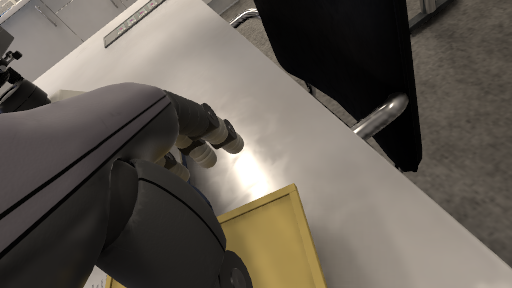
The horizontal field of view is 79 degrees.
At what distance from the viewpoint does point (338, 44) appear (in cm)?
45.6

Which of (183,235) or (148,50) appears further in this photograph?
(148,50)

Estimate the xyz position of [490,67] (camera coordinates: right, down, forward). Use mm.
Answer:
(816, -266, 1084)

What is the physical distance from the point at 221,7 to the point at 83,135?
289.6cm

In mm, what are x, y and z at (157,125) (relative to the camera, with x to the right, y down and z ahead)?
(-32, -6, 101)

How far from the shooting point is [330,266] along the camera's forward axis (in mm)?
189

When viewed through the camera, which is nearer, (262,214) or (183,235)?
(183,235)

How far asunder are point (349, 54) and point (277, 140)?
0.224 meters

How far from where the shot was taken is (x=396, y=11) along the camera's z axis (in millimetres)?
298

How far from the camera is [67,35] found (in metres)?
2.353

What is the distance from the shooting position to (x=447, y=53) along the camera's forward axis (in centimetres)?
121.6

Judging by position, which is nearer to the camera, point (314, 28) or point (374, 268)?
point (374, 268)

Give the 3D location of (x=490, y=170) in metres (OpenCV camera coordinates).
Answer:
(0.663, 0.075, 0.880)

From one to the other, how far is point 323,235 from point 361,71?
0.285 meters

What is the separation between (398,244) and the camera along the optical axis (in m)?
0.178

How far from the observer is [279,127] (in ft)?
0.952

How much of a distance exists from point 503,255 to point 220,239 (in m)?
0.929

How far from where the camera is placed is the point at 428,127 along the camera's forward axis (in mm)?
1059

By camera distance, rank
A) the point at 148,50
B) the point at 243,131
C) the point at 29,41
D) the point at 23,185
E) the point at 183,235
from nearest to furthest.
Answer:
the point at 23,185
the point at 183,235
the point at 243,131
the point at 148,50
the point at 29,41

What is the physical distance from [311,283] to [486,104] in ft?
3.702

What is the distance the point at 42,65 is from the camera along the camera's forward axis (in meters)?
2.403

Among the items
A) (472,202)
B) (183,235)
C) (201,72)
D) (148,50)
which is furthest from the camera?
(472,202)

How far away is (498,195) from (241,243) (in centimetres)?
92.0
